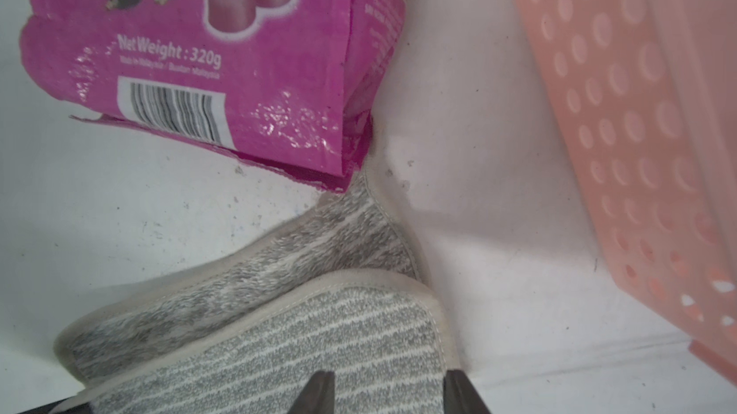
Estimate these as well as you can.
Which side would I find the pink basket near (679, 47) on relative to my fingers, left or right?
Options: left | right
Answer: right
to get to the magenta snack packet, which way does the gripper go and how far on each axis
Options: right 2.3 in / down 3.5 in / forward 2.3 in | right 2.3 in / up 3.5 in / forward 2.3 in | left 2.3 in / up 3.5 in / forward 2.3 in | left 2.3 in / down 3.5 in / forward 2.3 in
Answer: left 2.3 in / up 3.5 in / forward 2.3 in
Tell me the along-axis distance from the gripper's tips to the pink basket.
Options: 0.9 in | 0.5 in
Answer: 0.5 in
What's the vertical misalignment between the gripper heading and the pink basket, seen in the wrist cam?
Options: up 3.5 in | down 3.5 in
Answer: up 3.5 in
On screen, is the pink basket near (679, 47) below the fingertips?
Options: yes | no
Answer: no
